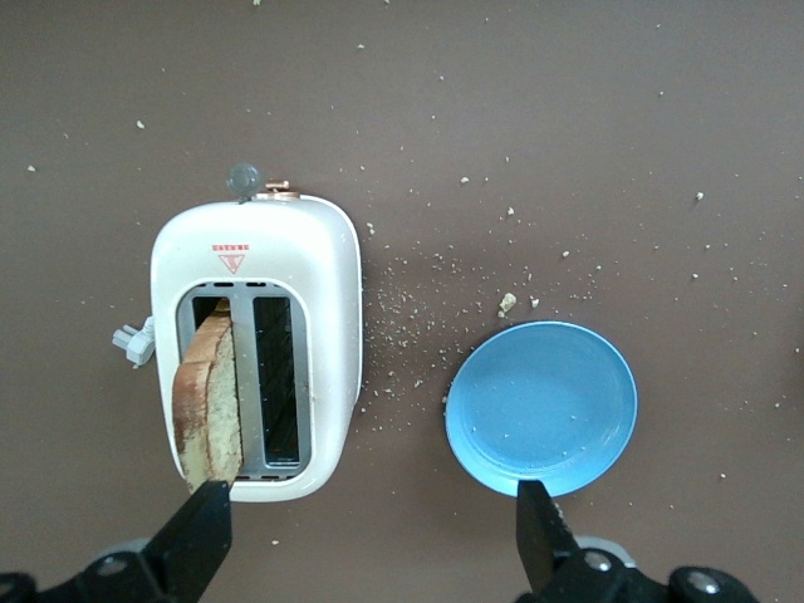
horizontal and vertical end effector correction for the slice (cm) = 10.4 left / 1.0 up
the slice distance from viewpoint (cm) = 27.5
